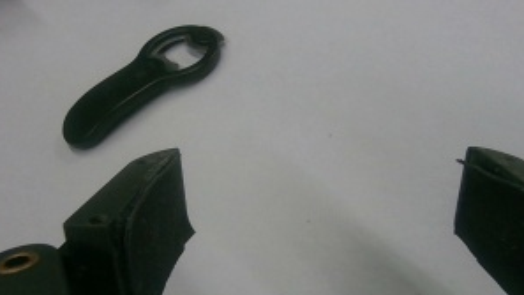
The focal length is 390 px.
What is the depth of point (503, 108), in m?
0.17
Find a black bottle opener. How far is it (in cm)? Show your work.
Location: (124, 92)
Edges: (64, 128), (217, 33)
Span in pixels = √((217 - 64)² + (128 - 33)²) = 180 px
Real span ≈ 9.6 cm
Depth = focal length × real span / span in pixels = 390 × 9.6 / 180 = 20.8 cm
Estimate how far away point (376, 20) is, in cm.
20.9
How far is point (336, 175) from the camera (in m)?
0.16
